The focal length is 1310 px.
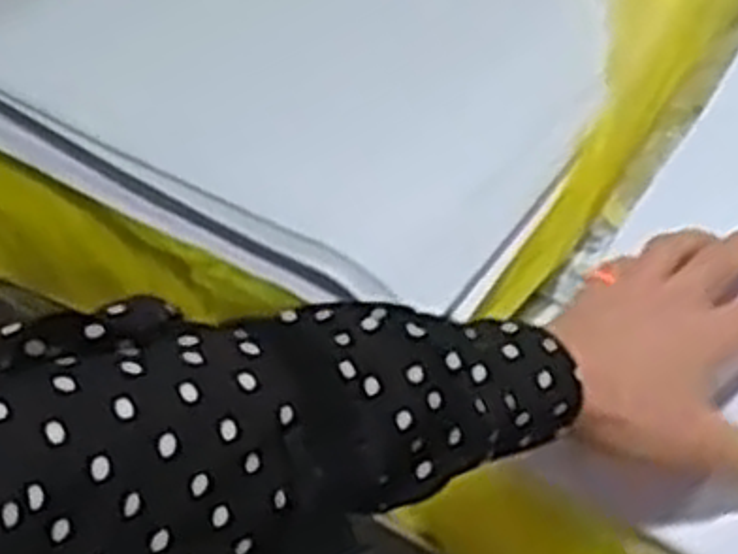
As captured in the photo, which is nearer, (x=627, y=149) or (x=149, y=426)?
(x=149, y=426)

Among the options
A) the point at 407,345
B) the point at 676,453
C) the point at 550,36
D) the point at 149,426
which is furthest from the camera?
the point at 550,36

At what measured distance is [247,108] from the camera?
0.741m

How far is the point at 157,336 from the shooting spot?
415 millimetres

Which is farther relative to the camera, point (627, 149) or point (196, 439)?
point (627, 149)

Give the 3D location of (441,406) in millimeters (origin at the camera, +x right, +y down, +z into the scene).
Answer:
(25, 43, 450)

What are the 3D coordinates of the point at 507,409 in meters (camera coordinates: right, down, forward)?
(0.049, 0.046, 0.465)

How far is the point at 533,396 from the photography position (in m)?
0.476

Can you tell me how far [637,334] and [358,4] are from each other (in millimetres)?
301

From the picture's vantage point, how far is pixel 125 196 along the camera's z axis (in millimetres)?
687

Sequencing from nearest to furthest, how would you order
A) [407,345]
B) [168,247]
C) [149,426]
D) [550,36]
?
1. [149,426]
2. [407,345]
3. [168,247]
4. [550,36]

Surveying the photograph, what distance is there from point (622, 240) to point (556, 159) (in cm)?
8.0

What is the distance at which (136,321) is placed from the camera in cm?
41.6

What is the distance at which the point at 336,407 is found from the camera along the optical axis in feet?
1.381

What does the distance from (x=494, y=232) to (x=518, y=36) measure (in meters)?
0.145

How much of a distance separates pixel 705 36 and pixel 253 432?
0.482 meters

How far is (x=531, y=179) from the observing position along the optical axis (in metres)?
0.684

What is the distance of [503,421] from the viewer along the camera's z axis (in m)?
0.465

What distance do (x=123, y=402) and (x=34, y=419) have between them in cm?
2.4

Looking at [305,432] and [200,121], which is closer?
[305,432]

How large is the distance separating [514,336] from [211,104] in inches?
12.87

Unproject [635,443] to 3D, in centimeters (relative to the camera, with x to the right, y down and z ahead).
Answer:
(10.4, 6.5, 51.5)

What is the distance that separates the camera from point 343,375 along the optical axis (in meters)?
0.429
